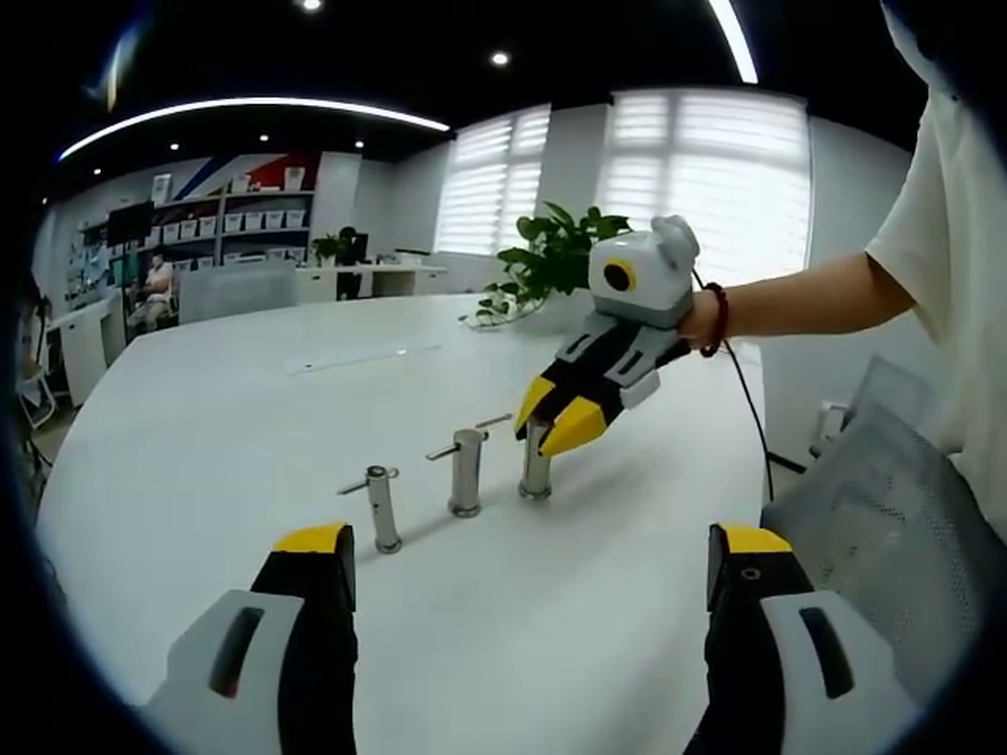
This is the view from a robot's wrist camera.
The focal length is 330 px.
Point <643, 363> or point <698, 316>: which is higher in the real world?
Point <698, 316>

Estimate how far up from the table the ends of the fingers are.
8.5 cm

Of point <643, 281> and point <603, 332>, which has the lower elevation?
Point <603, 332>

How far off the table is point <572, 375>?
10.1 cm

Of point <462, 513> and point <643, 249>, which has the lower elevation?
Point <462, 513>

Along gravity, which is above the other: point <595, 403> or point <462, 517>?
Point <595, 403>

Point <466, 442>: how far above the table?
6.5 cm

